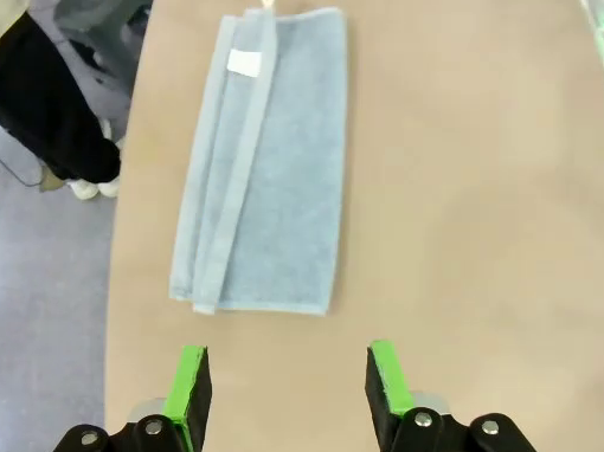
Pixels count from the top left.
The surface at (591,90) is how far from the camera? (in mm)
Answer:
About 428 mm
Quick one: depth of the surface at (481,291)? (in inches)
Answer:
About 15.8 in
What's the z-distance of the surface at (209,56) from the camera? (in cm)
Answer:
About 48.1 cm
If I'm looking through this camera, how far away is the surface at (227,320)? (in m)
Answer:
About 0.420 m
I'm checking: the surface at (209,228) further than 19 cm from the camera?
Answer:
Yes
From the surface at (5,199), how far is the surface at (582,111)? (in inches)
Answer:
About 73.9 in
